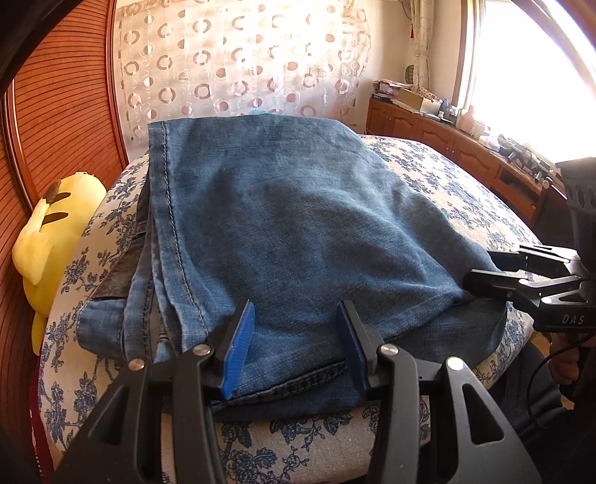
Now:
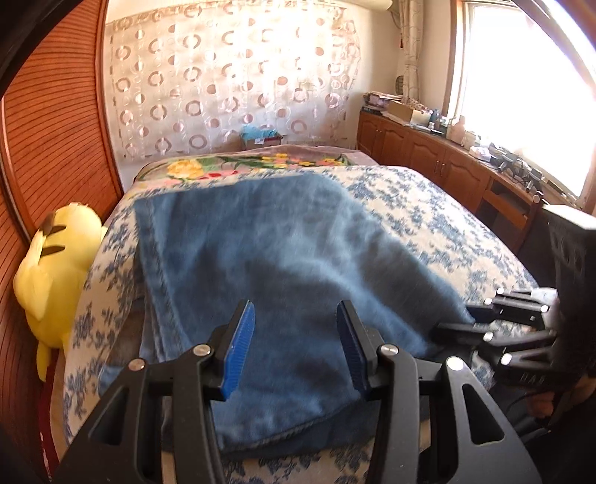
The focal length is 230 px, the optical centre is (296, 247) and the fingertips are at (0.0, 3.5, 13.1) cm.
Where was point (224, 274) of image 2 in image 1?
[240, 196]
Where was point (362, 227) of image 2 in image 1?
[383, 175]
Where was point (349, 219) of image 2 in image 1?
[370, 165]
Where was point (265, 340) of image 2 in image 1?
[283, 269]
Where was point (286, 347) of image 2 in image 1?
[308, 277]
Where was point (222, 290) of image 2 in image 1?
[236, 212]
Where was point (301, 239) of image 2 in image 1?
[325, 172]
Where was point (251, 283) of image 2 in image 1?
[270, 206]
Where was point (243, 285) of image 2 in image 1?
[261, 207]
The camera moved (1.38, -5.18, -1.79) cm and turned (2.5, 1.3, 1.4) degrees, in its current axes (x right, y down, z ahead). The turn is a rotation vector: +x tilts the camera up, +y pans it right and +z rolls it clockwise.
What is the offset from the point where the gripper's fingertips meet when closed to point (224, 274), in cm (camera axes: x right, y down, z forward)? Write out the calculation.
Match in image 1: (240, 196)
Lens distortion: small
Corrected for the turn = (240, 196) rotated by (-2.5, -1.3, -1.4) degrees = (234, 208)
Disparity in y = 208 - 274 = -66 px
Pixels from centre = 208 - 247 = -39 px
Depth = (focal length * move down - pixels from centre * move ahead) / disparity = (230 * (-5.18) - (-39) * (-1.79)) / (-66) = (-1191.4 - 69.81) / (-66) = -1261.21 / (-66) = 19.1 cm
Right of the camera ~ -6.2 cm
Down from the camera ~ 2.3 cm
Offset = (right, down, depth) - fingertips = (-6.2, 2.3, 19.1) - (0.0, 3.5, 13.1) = (-6.2, -1.2, 6.0) cm
Would closing now pinch that exact spot? no
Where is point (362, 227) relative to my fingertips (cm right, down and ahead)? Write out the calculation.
Match in image 1: (383, 175)
Lens distortion: too large to triangulate
Depth ~ 25.9 cm
Right of the camera ~ 7.6 cm
Down from the camera ~ -2.3 cm
Offset = (right, down, depth) - fingertips = (7.6, -2.3, 25.9) - (0.0, 3.5, 13.1) = (7.6, -5.8, 12.8) cm
Would closing now pinch that exact spot? no
